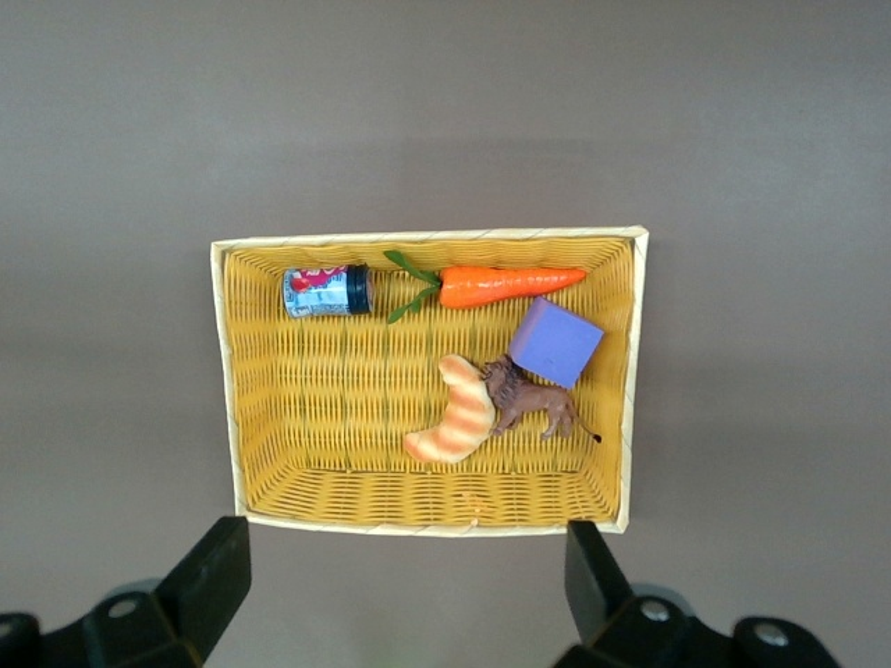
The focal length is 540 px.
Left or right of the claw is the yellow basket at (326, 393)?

left

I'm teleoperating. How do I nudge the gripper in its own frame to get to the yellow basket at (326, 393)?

Left by 11.5 centimeters, then down by 4.7 centimeters, then forward by 40.4 centimeters

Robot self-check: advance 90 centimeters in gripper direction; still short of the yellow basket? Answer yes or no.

No

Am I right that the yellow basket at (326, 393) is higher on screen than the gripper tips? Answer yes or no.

Yes

